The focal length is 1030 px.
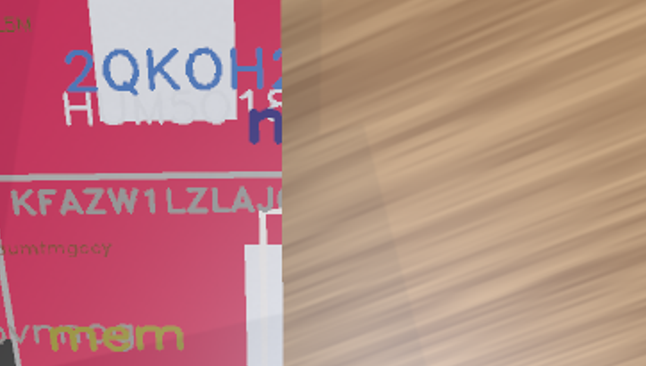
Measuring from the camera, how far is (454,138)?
0.150 metres

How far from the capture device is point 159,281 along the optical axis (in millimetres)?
144

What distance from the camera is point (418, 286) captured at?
0.163 m

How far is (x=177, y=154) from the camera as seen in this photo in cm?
13.5

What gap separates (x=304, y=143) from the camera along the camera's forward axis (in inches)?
5.89
